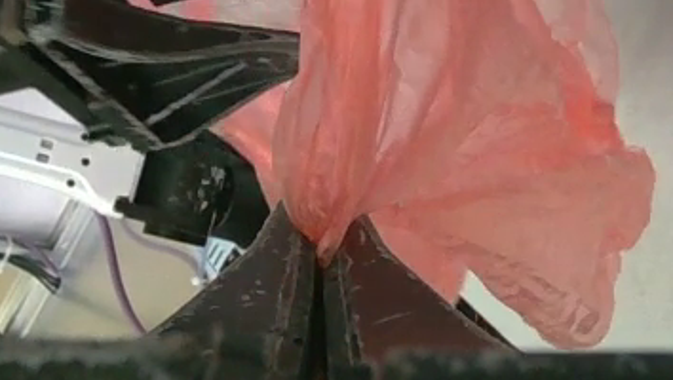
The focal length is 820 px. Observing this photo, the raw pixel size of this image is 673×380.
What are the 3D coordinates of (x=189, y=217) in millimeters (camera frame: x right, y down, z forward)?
(-110, 19, 614)

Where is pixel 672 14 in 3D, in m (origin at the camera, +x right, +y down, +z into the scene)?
(0.210, -0.111, 0.508)

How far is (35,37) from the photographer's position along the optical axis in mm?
240

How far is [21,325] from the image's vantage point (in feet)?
3.171

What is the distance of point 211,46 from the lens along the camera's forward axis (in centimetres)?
27.8

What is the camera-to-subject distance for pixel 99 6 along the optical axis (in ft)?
0.814

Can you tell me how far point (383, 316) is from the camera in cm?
8.5

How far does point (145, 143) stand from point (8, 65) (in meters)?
0.066

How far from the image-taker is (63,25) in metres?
0.235

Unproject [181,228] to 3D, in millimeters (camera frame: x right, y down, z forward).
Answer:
(-115, 27, 613)

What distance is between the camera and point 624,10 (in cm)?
53.0

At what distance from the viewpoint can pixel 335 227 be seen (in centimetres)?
11.4

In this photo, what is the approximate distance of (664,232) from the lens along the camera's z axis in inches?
19.04
